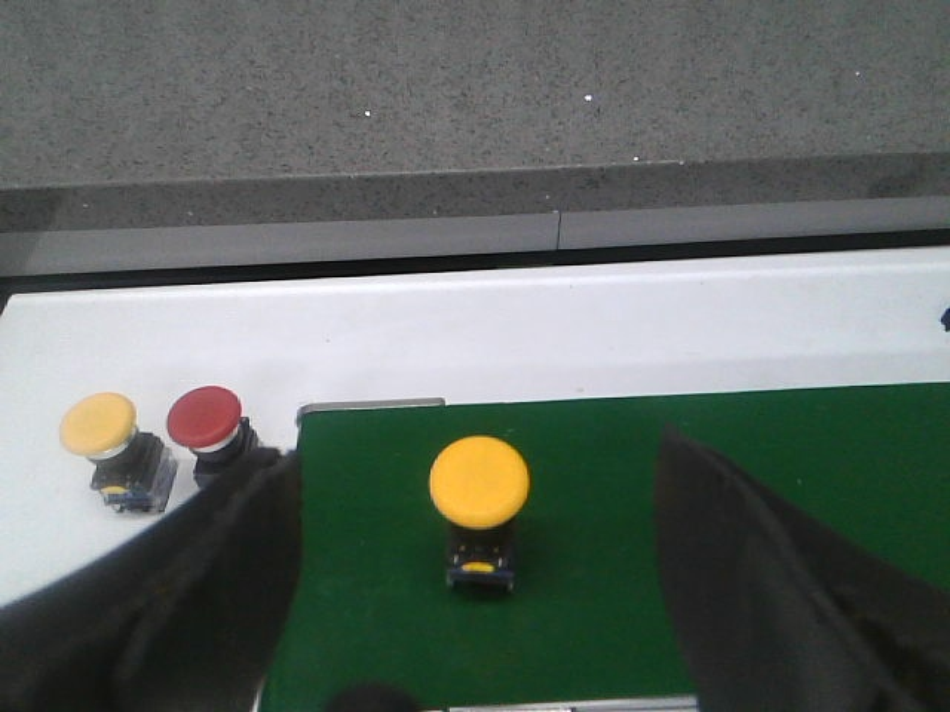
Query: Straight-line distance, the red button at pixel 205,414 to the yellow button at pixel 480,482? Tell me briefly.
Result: Roughly 173 millimeters.
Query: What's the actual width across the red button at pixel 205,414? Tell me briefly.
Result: Around 37 millimeters, I'd say.
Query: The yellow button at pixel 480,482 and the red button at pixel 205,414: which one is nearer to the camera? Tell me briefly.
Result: The yellow button sits closer.
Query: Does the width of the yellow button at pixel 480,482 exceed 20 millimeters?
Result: Yes
